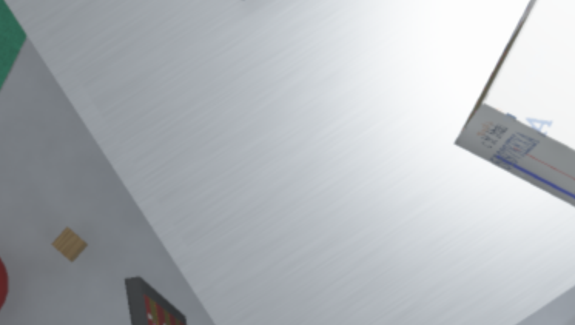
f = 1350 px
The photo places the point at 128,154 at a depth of 56 centimeters.
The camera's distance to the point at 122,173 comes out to 55 centimeters.
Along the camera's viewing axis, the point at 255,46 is 56 centimeters out.
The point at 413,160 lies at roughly 56 centimeters from the camera.
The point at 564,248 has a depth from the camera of 55 centimeters.
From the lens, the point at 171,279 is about 120 centimeters away.
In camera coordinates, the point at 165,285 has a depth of 120 centimeters.
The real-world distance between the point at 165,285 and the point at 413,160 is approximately 67 centimeters.
